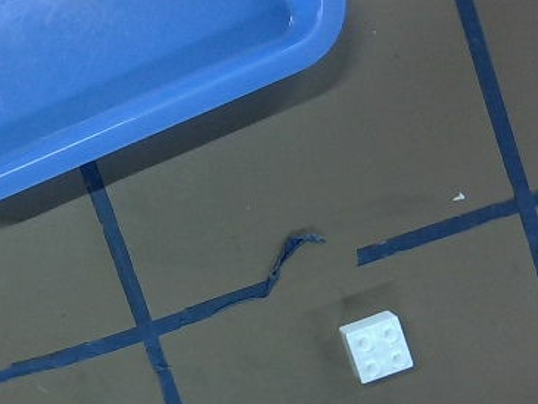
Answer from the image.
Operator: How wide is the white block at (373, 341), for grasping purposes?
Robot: 34 mm.
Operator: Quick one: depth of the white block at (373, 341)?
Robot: 405 mm.
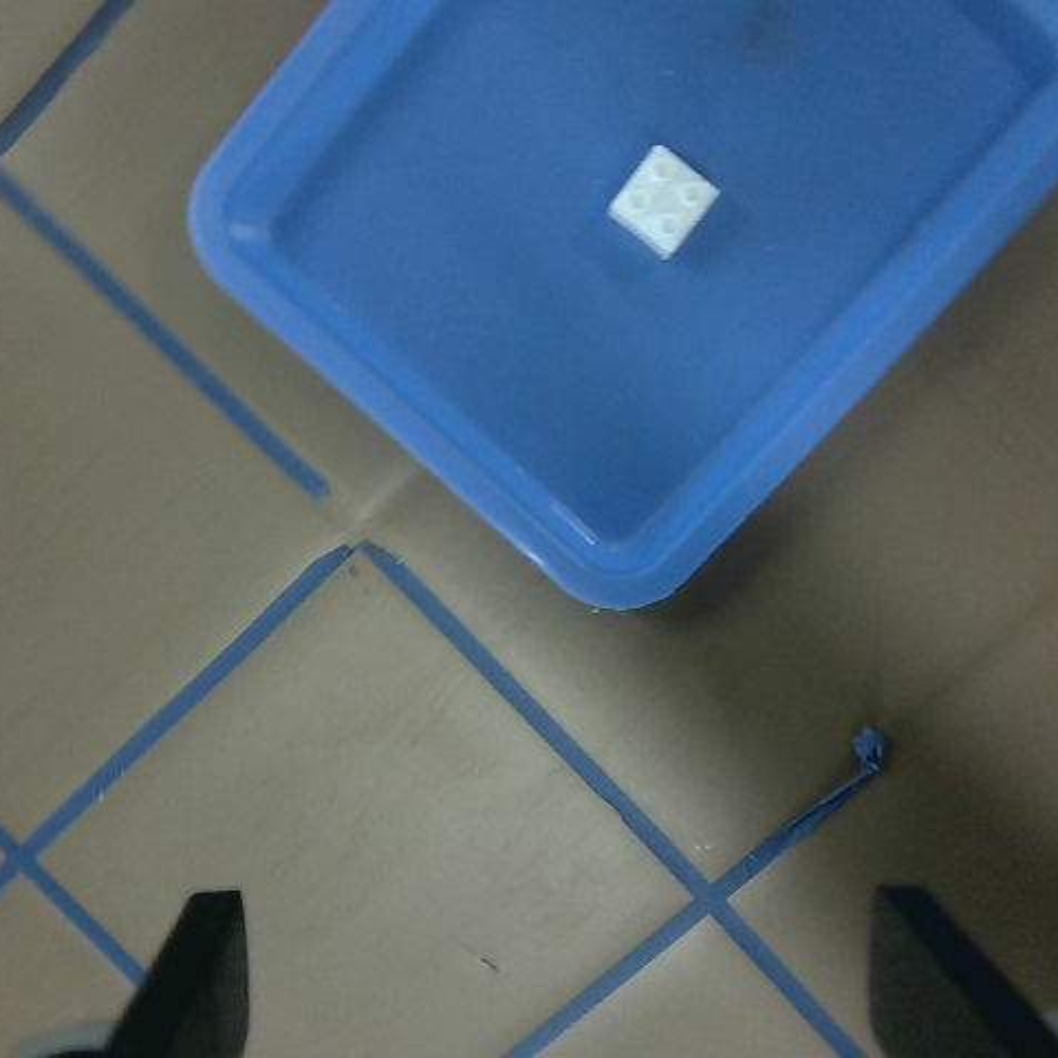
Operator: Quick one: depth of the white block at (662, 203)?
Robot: 429 mm.
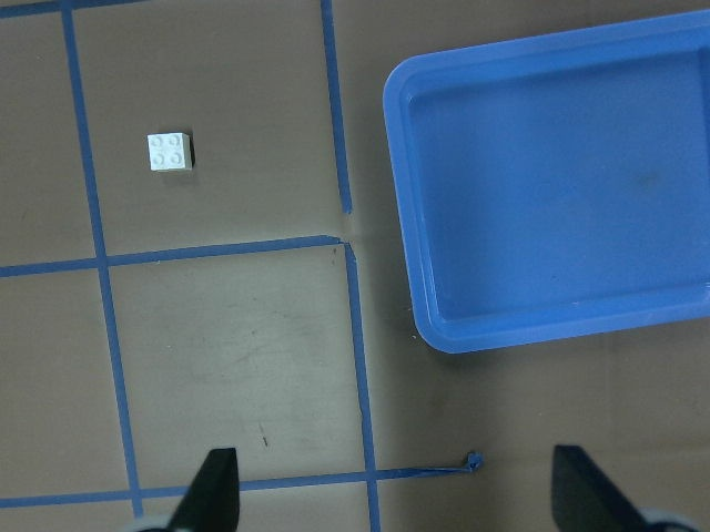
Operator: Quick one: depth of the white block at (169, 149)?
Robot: 475 mm.
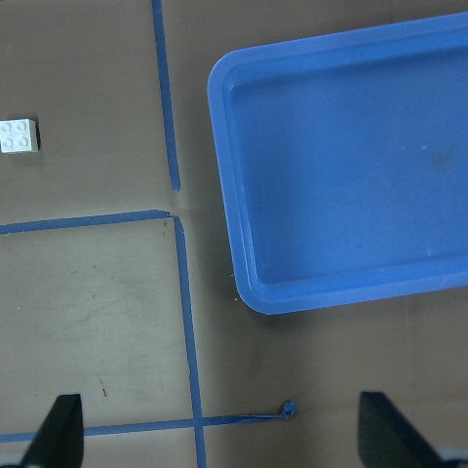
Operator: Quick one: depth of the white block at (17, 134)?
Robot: 472 mm.
